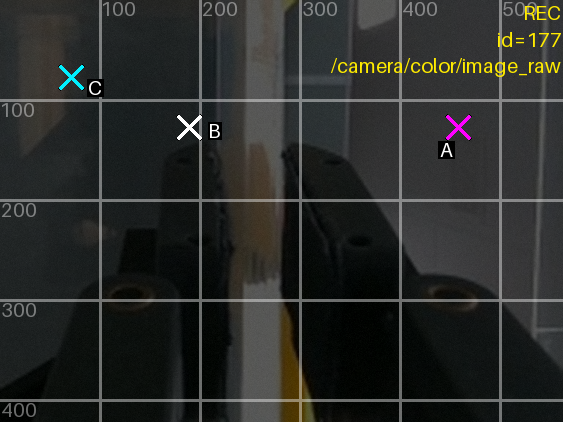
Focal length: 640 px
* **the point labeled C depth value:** 12.7 centimetres
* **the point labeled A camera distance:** 220.6 centimetres
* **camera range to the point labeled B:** 13.7 centimetres
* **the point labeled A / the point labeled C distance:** 218.7 centimetres
